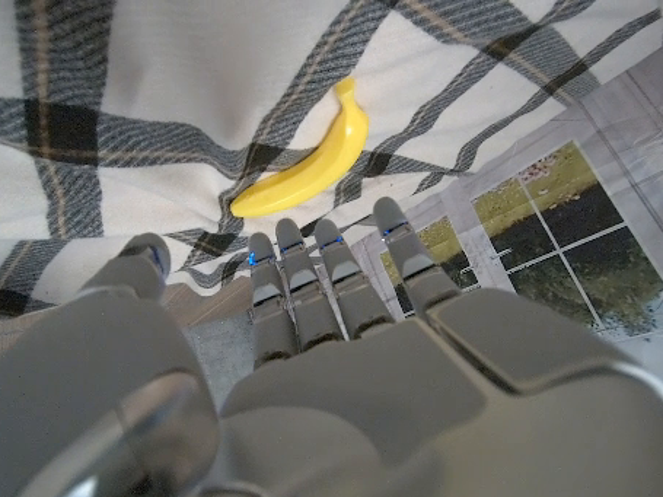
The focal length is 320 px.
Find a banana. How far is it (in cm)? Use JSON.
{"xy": [327, 163], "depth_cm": 31.1}
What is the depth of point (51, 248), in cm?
31.7
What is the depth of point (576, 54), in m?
0.340
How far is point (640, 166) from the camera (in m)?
0.414
